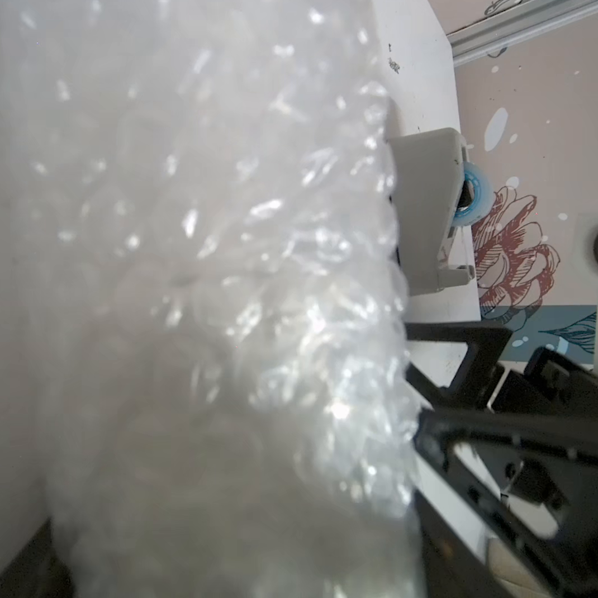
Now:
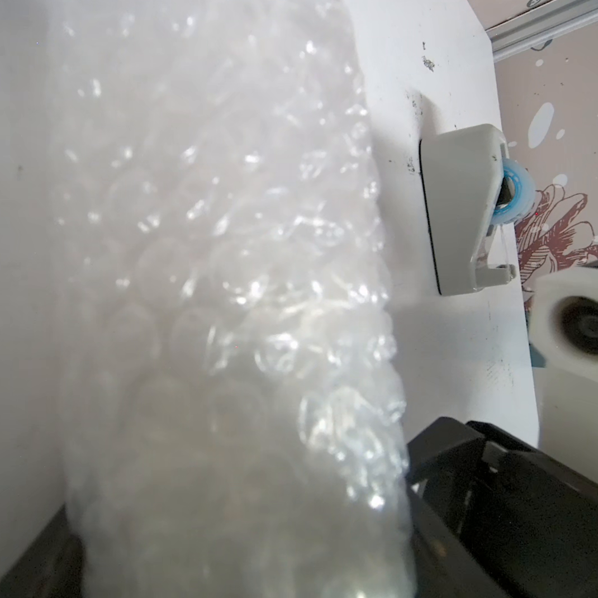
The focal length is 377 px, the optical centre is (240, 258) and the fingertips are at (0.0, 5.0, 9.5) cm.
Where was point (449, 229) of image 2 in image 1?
[413, 233]
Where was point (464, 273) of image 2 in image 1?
[428, 274]
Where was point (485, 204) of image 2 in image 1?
[448, 207]
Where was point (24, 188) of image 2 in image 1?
out of view
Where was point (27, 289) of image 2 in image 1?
out of view
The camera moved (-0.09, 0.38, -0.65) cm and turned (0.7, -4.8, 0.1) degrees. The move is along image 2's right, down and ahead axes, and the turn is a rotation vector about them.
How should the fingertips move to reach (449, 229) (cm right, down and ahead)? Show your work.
In image 1: (413, 233)
Lens distortion: small
With the camera's turn undone = (413, 233) rotated by (-0.7, 4.8, -0.1) degrees = (453, 236)
Shift in y = 236 - 229 = 7 px, too small to triangulate
Depth ≈ 28.2 cm
Right of the camera ≈ 15.6 cm
Down from the camera ≈ -2.0 cm
From the fingertips = (right, down, depth) - fingertips = (15.6, -2.0, 28.2) - (0.0, 5.0, 9.5) = (15.6, -7.0, 18.7) cm
Between the fingers? no
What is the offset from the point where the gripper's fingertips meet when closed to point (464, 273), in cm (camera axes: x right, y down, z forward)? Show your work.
In image 1: (428, 274)
Lens distortion: small
With the camera's turn undone = (428, 274) rotated by (-0.7, 4.8, -0.1) degrees = (469, 279)
Shift in y = 279 - 273 = 6 px, too small to triangulate
Depth ≈ 28.1 cm
Right of the camera = (x - centre x) × depth / focal length = (464 - 240) × 28.1 / 377 = 16.7 cm
Down from the camera = (y - centre y) × depth / focal length = (273 - 258) × 28.1 / 377 = 1.1 cm
From the fingertips = (right, down, depth) - fingertips = (16.7, 1.1, 28.1) - (0.0, 5.0, 9.5) = (16.7, -3.9, 18.6) cm
Between the fingers? no
